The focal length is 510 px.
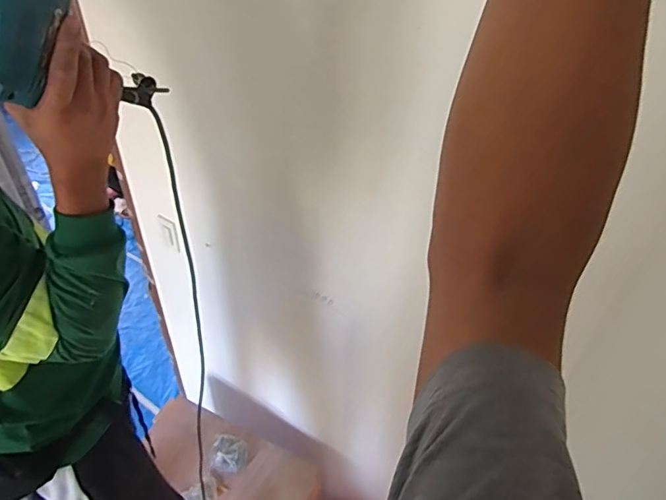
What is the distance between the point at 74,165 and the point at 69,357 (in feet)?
0.86

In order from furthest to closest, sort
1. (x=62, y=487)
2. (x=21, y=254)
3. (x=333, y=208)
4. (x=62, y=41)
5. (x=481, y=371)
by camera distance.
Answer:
(x=333, y=208) → (x=62, y=487) → (x=21, y=254) → (x=62, y=41) → (x=481, y=371)

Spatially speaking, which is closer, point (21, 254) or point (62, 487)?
point (21, 254)

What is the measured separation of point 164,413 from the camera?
181.8 cm

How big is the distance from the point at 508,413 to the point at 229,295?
1542 millimetres

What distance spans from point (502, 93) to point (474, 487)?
0.552 feet

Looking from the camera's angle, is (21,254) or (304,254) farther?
(304,254)

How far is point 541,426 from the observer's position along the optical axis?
0.692 feet

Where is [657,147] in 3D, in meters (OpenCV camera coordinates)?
(0.392, -0.124, 0.612)

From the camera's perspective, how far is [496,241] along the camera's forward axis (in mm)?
245

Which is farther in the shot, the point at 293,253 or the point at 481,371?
the point at 293,253

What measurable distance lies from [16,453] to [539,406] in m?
0.79

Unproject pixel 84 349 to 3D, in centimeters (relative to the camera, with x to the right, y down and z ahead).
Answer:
(-32.1, 12.9, 65.4)

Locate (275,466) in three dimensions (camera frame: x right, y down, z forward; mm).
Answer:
(-199, 746, 1743)

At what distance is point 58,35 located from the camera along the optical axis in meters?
0.44

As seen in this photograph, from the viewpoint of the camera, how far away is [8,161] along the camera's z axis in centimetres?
213.2

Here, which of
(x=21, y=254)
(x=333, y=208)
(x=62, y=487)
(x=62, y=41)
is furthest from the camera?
(x=333, y=208)

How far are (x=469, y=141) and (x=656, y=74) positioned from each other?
19.66 inches

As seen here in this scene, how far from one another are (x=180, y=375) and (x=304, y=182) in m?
1.19

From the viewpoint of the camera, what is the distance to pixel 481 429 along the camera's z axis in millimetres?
208

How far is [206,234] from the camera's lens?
1.53 meters

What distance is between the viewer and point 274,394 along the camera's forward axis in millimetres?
1827

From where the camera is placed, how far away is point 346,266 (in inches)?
62.11
